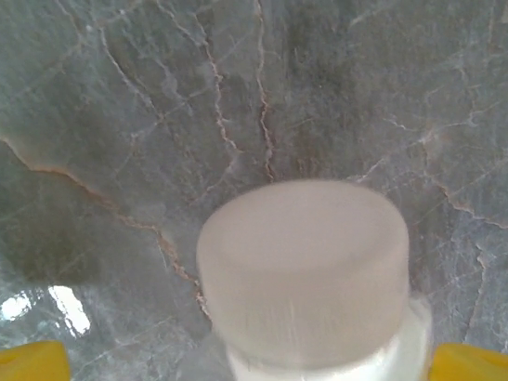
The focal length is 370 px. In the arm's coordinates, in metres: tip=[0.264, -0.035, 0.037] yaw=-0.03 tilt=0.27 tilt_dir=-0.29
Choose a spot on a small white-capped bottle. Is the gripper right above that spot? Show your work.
Small white-capped bottle: at (319, 341)
Spot straight below the gripper: (231, 307)
Gap right in the picture ≈ 0.024 m
Gap up in the picture ≈ -0.010 m
Picture right, in the arm's axes = (cos(yaw), sin(yaw)) = (cos(-0.03), sin(-0.03)) = (1.000, -0.030)
Picture up, in the arm's axes = (-sin(yaw), cos(yaw)) = (0.030, 1.000)
Move = gap right × picture right + gap up × picture up = 0.024 × (1.000, -0.030) + (-0.010) × (0.030, 1.000) = (0.024, -0.011) m
Target = tip + move = (0.264, -0.035) + (0.024, -0.011) = (0.288, -0.046) m
Distance to move = √(0.024² + (-0.011)²) = 0.026 m
Lined up (within 0.02 m)? 0.026 ≥ 0.02, so no
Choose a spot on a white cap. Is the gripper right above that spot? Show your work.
White cap: at (302, 260)
Spot straight below the gripper: (231, 307)
Gap right in the picture ≈ 0.022 m
Gap up in the picture ≈ 0.013 m
Picture right, in the arm's axes = (cos(yaw), sin(yaw)) = (cos(-0.03), sin(-0.03)) = (1.000, -0.030)
Picture up, in the arm's axes = (-sin(yaw), cos(yaw)) = (0.030, 1.000)
Move = gap right × picture right + gap up × picture up = 0.022 × (1.000, -0.030) + 0.013 × (0.030, 1.000) = (0.022, 0.012) m
Target = tip + move = (0.264, -0.035) + (0.022, 0.012) = (0.286, -0.023) m
Distance to move = √(0.022² + 0.012²) = 0.025 m
Lined up (within 0.02 m)? 0.025 ≥ 0.02, so no
